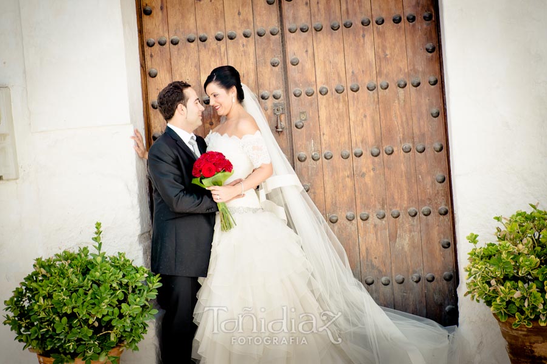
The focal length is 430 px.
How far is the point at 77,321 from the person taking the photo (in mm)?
2053

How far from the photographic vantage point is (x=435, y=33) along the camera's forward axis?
296cm

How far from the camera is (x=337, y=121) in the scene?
3.01 m

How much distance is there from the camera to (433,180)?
2977mm

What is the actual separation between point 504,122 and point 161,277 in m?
2.34

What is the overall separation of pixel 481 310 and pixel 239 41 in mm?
2409

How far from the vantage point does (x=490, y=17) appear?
8.80ft

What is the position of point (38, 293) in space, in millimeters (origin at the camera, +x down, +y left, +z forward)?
(554, 1174, 2127)

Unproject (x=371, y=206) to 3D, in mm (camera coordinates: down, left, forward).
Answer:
(174, -693, 3004)

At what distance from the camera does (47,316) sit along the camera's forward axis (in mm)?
2061

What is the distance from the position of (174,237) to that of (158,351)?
76cm

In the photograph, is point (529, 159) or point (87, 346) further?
point (529, 159)

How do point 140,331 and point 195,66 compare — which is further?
point 195,66

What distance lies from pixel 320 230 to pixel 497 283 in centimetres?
103

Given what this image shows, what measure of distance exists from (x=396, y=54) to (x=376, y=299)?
173 centimetres

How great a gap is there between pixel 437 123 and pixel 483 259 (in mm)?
1050

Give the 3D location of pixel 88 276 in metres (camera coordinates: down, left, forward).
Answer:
(0.47, 0.93, 2.14)

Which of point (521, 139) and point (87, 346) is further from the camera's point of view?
point (521, 139)

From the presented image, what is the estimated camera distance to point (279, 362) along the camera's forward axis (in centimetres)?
229

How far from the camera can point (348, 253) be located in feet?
9.86

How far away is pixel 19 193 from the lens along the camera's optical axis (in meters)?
2.73
